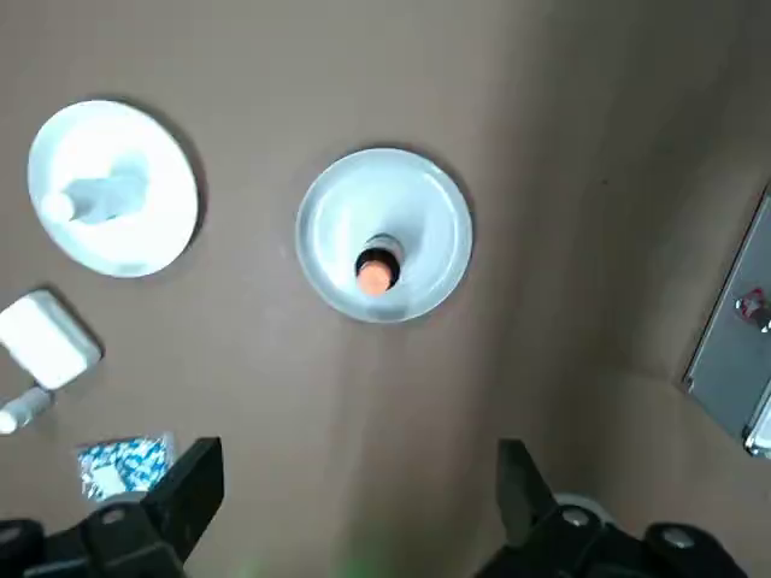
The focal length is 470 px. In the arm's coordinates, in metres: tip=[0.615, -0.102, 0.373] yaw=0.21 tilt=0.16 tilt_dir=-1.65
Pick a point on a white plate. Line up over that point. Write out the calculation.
White plate: at (389, 192)
Spot straight below the gripper: (399, 257)
Offset right in the picture ≈ -0.013 m
Offset up in the picture ≈ 0.060 m
Picture right, in the arm's axes = (cos(yaw), sin(yaw)) = (cos(0.21), sin(0.21)) = (0.978, 0.208)
Picture up, in the arm's axes = (-sin(yaw), cos(yaw)) = (-0.208, 0.978)
Move = offset right × picture right + offset up × picture up = -0.013 × (0.978, 0.208) + 0.060 × (-0.208, 0.978) = (-0.025, 0.056) m
Goal = tip + move = (0.615, -0.102) + (-0.025, 0.056) = (0.590, -0.046) m
Distance to move = √((-0.025)² + 0.056²) = 0.061 m
Lined up to begin with (within 0.02 m)? 0.061 ≥ 0.02, so no
